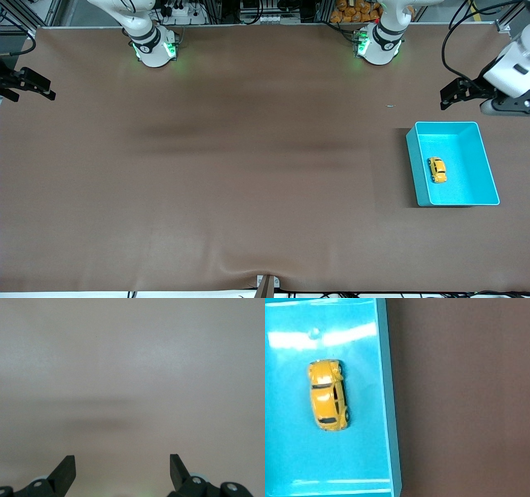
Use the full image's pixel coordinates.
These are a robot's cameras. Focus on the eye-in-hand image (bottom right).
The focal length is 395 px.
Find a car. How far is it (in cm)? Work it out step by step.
Pixel: (328, 394)
Edges: (322, 360), (332, 430)
Size in pixels = √((332 - 322)² + (430 - 360)²) = 71 px
Actual size ≈ 10.3 cm
Depth = focal length · actual size / size in pixels = 395 · 10.3 / 71 = 57.3 cm
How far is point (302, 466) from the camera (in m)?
0.620
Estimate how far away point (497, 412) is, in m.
0.587
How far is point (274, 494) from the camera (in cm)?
63.0
